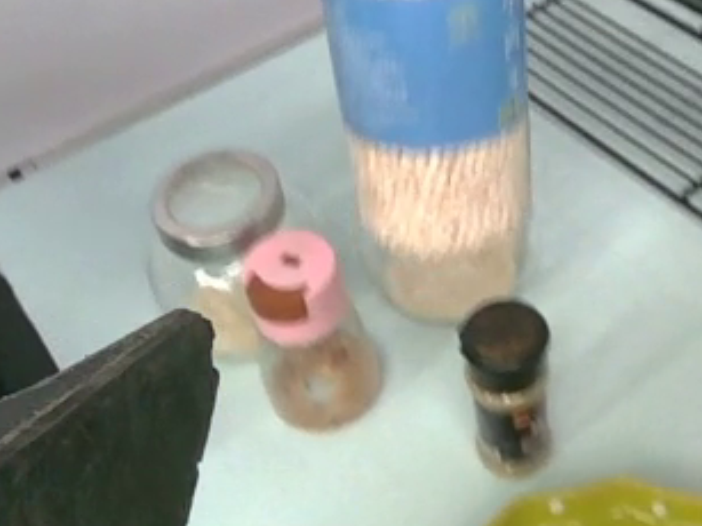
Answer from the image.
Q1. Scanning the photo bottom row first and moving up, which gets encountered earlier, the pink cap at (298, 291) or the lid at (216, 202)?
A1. the pink cap

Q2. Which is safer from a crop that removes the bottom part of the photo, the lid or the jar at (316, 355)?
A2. the lid

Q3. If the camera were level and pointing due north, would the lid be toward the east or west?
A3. west

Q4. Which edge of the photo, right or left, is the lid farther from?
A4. right

